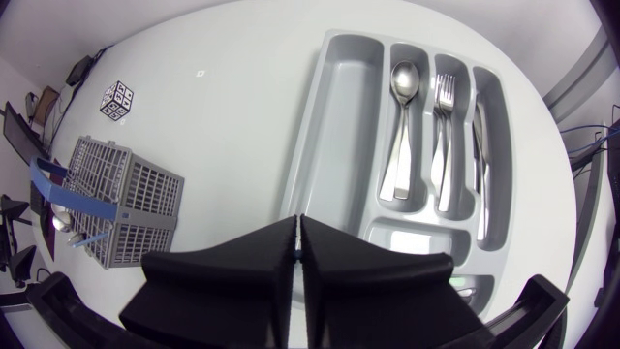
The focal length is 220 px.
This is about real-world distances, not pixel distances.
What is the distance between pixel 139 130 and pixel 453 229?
0.54 meters

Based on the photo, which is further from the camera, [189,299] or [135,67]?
[135,67]

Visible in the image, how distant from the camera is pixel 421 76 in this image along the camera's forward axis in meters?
0.26

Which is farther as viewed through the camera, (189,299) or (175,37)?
(175,37)

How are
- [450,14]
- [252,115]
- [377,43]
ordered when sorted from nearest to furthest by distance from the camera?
[377,43]
[252,115]
[450,14]

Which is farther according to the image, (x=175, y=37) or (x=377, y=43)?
(x=175, y=37)

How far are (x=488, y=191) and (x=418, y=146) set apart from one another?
0.13 m

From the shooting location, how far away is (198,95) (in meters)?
0.35

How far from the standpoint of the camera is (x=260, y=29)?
383 millimetres

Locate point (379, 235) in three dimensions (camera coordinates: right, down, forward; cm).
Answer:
(8.8, 8.1, 22.8)

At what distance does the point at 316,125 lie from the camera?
10.52 inches

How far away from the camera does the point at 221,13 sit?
43.9 cm

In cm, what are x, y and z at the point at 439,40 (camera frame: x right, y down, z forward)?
(26.4, -23.5, 31.1)

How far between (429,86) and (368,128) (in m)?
0.10

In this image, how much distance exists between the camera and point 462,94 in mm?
240

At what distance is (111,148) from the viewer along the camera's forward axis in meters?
0.20

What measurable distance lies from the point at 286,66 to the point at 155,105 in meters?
0.28

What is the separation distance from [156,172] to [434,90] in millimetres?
371

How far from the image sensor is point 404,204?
24.2 centimetres

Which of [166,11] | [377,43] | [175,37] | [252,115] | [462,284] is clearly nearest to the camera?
[462,284]

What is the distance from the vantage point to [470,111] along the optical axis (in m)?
0.23

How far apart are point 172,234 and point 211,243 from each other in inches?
2.76

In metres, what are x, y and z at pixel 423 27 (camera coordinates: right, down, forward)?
(0.243, -0.269, 0.326)
